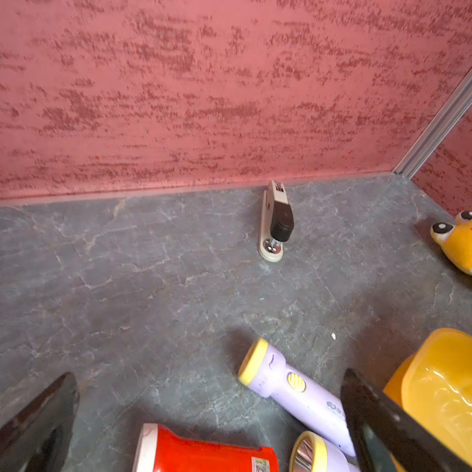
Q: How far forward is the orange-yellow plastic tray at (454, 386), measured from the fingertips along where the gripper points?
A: 14.3 cm
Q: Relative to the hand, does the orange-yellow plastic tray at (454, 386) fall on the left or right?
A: Right
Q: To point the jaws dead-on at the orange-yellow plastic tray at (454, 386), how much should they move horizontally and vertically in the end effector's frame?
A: Right by 29.3 cm / down by 20.6 cm
